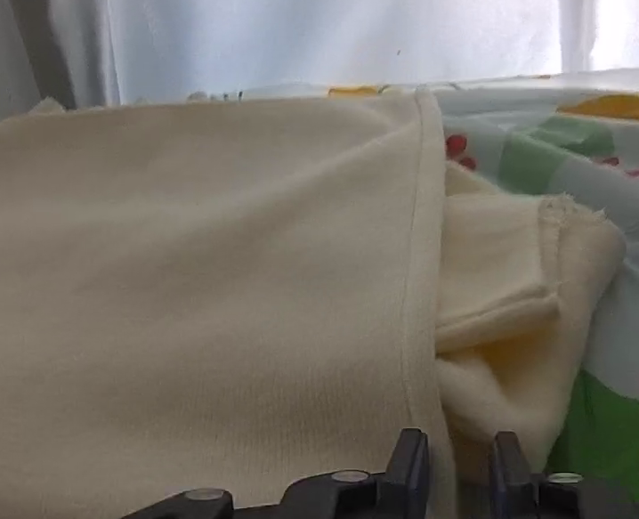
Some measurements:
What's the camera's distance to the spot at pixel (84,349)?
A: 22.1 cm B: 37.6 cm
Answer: A
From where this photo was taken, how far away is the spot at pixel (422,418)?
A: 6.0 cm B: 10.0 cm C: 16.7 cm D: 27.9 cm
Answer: C
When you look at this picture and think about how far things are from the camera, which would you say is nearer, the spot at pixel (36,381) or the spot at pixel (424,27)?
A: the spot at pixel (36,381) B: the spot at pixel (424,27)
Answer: A
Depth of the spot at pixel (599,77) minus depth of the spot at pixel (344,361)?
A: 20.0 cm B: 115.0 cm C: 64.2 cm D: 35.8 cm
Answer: A
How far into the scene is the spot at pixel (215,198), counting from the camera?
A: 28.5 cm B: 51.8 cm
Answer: A
